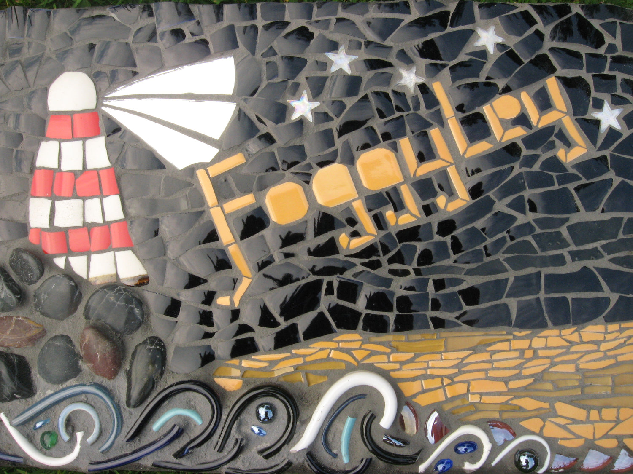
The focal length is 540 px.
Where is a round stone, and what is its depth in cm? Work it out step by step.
Pixel: (145, 370)
Edges: (131, 408), (156, 337)
Size in pixels = sqrt((156 - 131)**2 + (408 - 337)**2) = 75 px
Physical size ~ 6.0 cm
Distance from the camera = focal length * physical size / size in pixels = 540 * 6.0 / 75 = 43.2 cm
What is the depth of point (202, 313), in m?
0.431
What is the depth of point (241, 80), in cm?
42.8
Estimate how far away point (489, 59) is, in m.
0.428
